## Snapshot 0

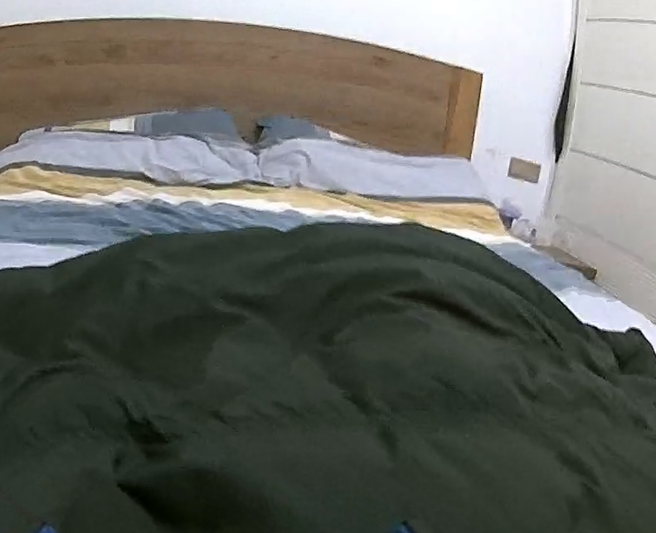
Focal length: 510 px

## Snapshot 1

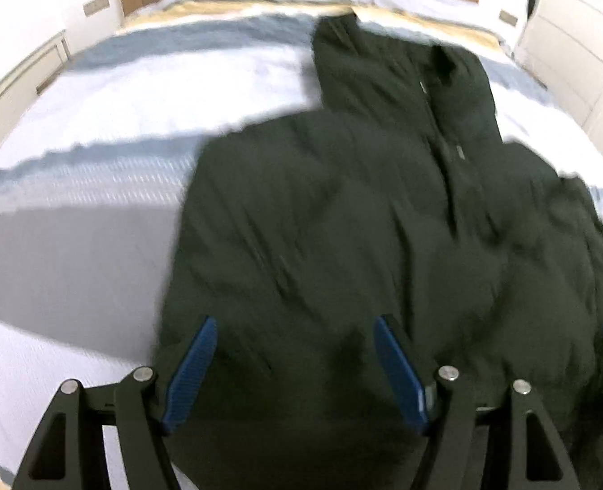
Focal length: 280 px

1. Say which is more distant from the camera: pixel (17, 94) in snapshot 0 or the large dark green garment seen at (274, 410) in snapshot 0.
pixel (17, 94) in snapshot 0
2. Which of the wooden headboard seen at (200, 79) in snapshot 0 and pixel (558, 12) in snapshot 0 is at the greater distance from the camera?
pixel (558, 12) in snapshot 0
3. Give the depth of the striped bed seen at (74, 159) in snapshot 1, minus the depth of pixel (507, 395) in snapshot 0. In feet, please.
0.2 ft
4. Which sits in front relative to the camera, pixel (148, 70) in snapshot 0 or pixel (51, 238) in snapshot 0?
pixel (51, 238) in snapshot 0
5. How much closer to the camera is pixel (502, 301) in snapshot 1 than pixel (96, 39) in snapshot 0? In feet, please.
4.0 ft
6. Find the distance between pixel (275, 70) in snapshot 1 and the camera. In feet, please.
about 1.2 ft
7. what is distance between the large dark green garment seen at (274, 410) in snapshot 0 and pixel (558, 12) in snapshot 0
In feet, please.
about 7.2 ft
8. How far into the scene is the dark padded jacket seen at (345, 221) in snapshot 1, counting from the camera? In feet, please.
about 0.6 ft
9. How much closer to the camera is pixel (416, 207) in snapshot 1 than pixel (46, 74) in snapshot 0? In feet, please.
3.7 ft
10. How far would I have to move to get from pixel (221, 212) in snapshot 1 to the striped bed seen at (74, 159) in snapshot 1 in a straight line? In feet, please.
about 0.9 ft
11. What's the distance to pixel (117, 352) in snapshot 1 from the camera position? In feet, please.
about 0.5 ft
